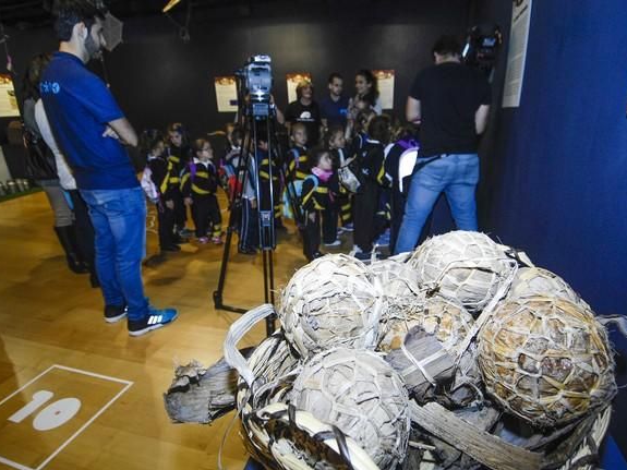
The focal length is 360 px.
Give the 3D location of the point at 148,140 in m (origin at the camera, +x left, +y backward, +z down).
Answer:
(1.58, -3.55, -0.91)

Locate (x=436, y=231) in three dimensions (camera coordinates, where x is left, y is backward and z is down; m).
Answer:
(-1.10, -3.17, -0.03)

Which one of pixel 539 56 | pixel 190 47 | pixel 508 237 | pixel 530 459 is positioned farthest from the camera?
pixel 190 47

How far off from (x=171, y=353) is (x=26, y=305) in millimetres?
1338

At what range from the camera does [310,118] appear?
4.07 m

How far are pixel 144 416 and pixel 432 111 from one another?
2040 mm

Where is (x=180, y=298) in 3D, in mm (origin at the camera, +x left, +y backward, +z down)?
(926, -2565, 443)

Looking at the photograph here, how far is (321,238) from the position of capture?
3.57 meters

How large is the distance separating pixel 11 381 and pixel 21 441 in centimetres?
47

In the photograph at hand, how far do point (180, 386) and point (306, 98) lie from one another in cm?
374

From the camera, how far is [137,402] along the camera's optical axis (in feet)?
5.38

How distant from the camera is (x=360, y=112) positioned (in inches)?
143

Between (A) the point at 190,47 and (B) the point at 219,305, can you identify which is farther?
(A) the point at 190,47

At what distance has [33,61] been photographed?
2.13m

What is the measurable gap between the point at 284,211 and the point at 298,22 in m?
3.32

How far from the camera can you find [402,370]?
26.0 inches

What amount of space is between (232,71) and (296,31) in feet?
4.08

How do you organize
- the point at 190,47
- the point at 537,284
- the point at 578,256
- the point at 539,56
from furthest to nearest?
the point at 190,47 → the point at 539,56 → the point at 578,256 → the point at 537,284

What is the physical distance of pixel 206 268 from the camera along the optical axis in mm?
3076

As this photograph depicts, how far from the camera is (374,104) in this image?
401cm

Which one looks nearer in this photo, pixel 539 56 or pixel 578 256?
pixel 578 256

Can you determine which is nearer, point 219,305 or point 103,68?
point 219,305

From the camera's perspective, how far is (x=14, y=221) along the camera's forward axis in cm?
455
